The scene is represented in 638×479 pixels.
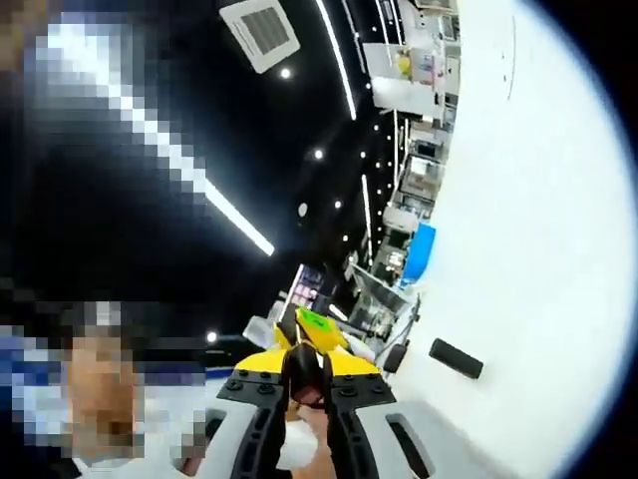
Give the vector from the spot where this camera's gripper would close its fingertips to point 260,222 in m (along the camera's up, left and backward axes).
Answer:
(0.495, 0.786, -3.004)

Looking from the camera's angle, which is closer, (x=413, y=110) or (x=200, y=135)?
(x=200, y=135)

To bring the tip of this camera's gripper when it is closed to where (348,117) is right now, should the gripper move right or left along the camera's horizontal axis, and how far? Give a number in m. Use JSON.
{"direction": "right", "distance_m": 0.792}

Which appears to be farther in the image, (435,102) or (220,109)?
(435,102)

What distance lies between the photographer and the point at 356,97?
3.81 m

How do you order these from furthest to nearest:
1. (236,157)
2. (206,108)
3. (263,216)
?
(263,216) → (236,157) → (206,108)

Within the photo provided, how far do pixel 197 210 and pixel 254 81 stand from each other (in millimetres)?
1826

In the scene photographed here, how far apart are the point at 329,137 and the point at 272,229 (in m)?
2.11

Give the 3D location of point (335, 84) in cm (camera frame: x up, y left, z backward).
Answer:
(324.7, -46.9, -313.8)

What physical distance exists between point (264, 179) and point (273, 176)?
17.8 cm

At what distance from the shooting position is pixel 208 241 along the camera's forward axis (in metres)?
2.50

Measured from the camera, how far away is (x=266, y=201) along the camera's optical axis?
3083mm

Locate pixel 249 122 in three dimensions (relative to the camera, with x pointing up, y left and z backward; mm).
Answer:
(1667, 800, -2278)

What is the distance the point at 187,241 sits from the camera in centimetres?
223.5

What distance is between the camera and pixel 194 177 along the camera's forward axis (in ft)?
5.53

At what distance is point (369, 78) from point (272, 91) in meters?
3.28

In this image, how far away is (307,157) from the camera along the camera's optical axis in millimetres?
3422

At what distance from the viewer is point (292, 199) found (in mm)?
3514

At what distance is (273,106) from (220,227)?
1857 mm

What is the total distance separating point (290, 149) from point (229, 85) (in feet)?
4.80

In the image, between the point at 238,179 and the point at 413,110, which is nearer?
the point at 238,179

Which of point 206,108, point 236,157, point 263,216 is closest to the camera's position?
point 206,108

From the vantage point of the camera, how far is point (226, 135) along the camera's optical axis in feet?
6.93

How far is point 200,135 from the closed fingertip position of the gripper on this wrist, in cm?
250.6

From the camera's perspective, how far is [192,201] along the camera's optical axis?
210.6cm

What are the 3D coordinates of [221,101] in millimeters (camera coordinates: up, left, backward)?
(1738, 1041, -1826)
